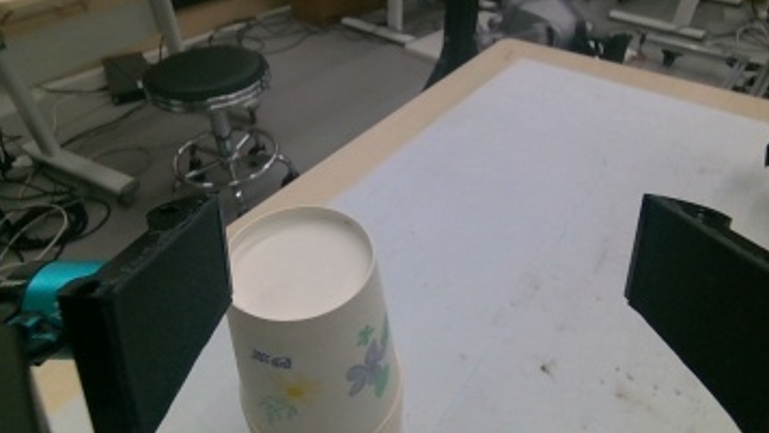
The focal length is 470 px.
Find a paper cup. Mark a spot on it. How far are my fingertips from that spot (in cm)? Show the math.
Where the fingertips would meet: at (425, 239), depth: about 11.4 cm
Paper cup: at (317, 365), depth: about 15.3 cm
Forward = object depth - fingertip depth = 15.3 - 11.4 = 3.9 cm
Right of the fingertips: about -3.2 cm
Down from the fingertips: about 4.4 cm
Total distance = sqrt(forward^2 + right^2 + down^2) = sqrt(3.9^2 + (-3.2)^2 + 4.4^2) = 6.7 cm
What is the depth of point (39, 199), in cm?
145.8
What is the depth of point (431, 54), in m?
2.20
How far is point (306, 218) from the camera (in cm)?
17.9
